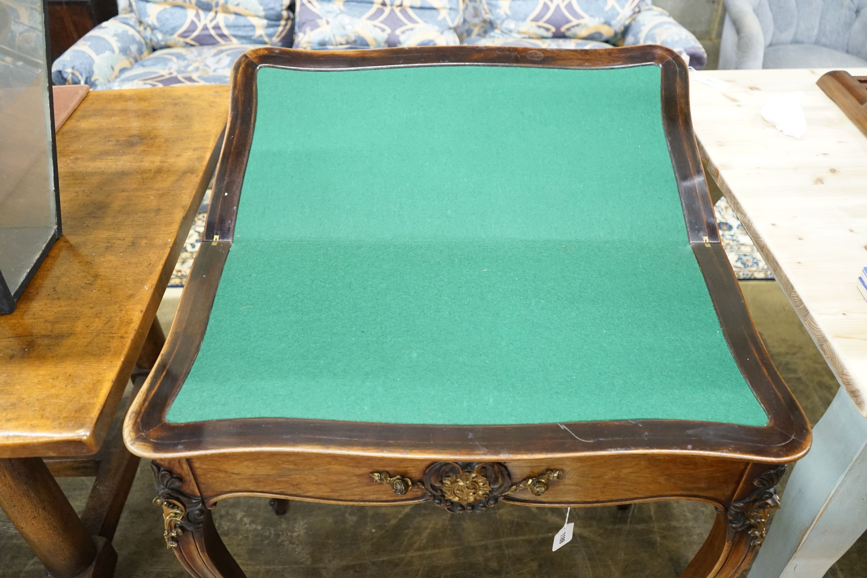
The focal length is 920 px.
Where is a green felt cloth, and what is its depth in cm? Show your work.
Pixel: (462, 257)
Edge pixels: (232, 248), (696, 265)
Span in pixels = √((696 - 232)² + (265 - 248)²) = 464 px
Real span ≈ 65.7 cm
Depth = focal length · real span / span in pixels = 920 · 65.7 / 464 = 130.3 cm
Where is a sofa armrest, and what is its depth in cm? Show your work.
Pixel: (102, 53)
Edge pixels: (53, 81), (143, 29)
Span in pixels = √((143 - 53)² + (81 - 29)²) = 104 px
Real span ≈ 25.4 cm
Depth = focal length · real span / span in pixels = 920 · 25.4 / 104 = 224.7 cm
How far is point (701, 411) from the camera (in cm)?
115.8
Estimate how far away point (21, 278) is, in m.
1.24
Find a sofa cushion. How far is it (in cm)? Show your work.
Pixel: (180, 67)
Edge pixels: (99, 88), (257, 46)
Span in pixels = √((257 - 99)² + (88 - 46)²) = 163 px
Real span ≈ 41.0 cm
Depth = focal length · real span / span in pixels = 920 · 41.0 / 163 = 231.4 cm
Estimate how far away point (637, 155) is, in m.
1.40
